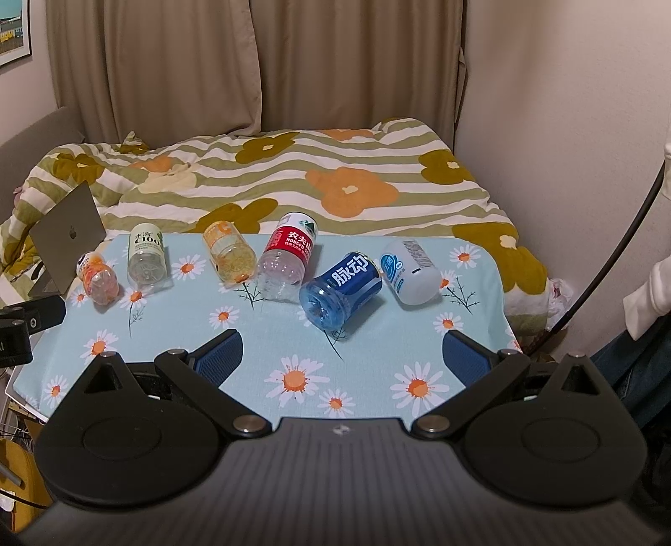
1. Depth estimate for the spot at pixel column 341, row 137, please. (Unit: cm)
130 centimetres
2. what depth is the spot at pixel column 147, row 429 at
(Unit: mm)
47 millimetres
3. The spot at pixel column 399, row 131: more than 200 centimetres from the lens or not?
no
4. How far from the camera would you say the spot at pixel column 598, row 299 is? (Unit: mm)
597 millimetres
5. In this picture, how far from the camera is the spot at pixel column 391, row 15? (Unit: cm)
113 centimetres
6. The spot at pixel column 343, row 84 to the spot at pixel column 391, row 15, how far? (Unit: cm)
44 centimetres
